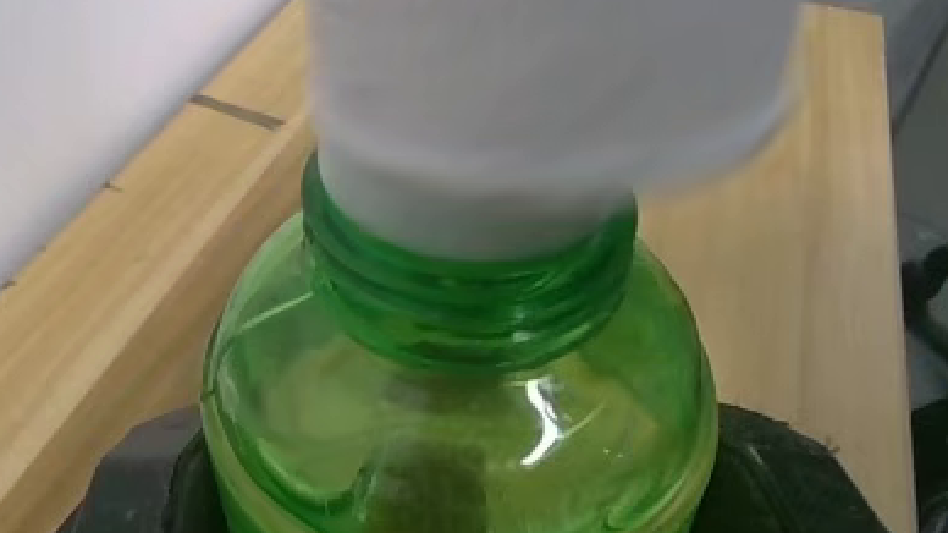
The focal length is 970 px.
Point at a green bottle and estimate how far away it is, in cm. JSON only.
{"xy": [465, 448], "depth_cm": 6.8}
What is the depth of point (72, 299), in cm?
33.3
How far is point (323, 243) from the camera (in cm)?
6.4
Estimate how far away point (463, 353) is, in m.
0.064
